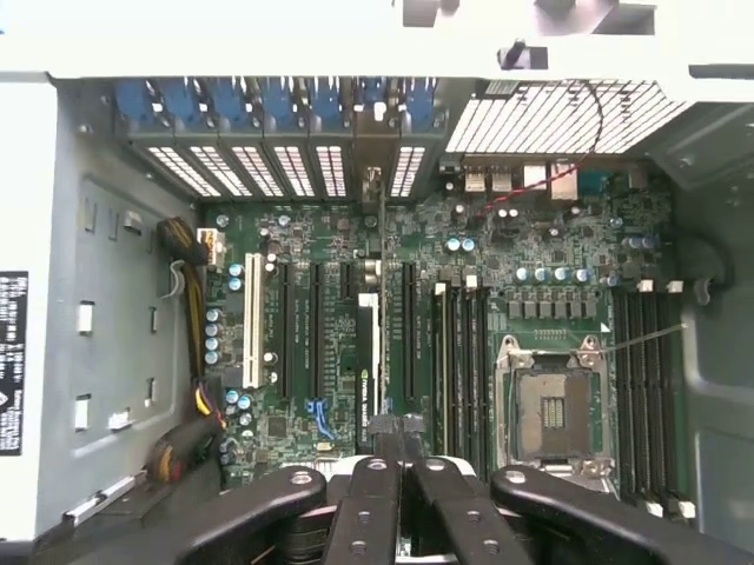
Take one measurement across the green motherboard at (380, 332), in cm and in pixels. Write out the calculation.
True size ≈ 27.3 cm
Endpoints: (208, 335), (619, 329)
Size in the image = √((619 - 208)² + (335 - 329)²) = 411 px
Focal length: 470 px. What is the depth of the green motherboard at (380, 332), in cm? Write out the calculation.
Distance from the camera = focal length × true size / size in the image = 470 × 27.3 / 411 = 31.2 cm
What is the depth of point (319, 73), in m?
0.168
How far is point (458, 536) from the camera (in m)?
0.077
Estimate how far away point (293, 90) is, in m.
0.199
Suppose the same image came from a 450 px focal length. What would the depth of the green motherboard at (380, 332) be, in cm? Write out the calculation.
Distance from the camera = focal length × true size / size in the image = 450 × 27.3 / 411 = 29.9 cm
